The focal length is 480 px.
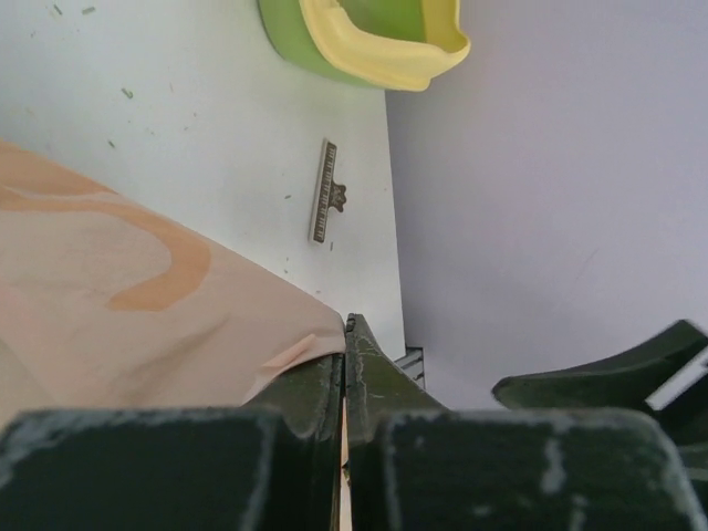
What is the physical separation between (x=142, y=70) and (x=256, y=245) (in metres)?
0.196

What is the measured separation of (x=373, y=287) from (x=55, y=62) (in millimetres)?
500

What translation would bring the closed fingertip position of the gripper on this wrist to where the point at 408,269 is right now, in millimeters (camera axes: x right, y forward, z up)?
(104, 733, 11)

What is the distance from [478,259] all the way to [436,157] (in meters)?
0.195

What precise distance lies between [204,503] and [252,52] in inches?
22.32

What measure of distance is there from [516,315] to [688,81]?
41.6cm

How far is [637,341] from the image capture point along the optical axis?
2.320ft

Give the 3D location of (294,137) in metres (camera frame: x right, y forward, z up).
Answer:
(-0.073, 0.584, 0.157)

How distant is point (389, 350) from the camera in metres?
0.767

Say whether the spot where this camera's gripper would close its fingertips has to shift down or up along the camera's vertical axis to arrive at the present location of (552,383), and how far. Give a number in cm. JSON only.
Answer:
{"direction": "down", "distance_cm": 4.8}

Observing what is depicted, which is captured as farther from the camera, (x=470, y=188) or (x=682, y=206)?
(x=470, y=188)

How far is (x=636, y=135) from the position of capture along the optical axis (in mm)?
695

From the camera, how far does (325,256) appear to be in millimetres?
627

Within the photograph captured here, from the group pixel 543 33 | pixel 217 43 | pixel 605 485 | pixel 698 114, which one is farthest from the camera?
pixel 543 33

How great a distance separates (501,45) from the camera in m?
0.782

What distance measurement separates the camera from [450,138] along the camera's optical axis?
32.77 inches

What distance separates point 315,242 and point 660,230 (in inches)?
19.67

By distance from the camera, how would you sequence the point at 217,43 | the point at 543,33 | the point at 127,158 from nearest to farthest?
the point at 127,158, the point at 217,43, the point at 543,33

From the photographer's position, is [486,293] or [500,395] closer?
[500,395]

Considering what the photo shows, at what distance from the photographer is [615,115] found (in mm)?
707

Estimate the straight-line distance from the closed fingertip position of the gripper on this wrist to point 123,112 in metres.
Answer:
0.329

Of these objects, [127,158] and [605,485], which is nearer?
[605,485]

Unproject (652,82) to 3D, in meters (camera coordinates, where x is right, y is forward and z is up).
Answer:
(0.430, 0.682, 0.264)

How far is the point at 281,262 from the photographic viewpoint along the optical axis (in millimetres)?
546

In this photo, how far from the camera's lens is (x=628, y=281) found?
2.325ft

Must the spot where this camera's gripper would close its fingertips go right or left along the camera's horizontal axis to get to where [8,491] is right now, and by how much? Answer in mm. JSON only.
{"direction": "left", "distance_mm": 20}

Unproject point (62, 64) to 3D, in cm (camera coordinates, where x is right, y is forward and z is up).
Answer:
(-21.3, 34.2, 14.6)
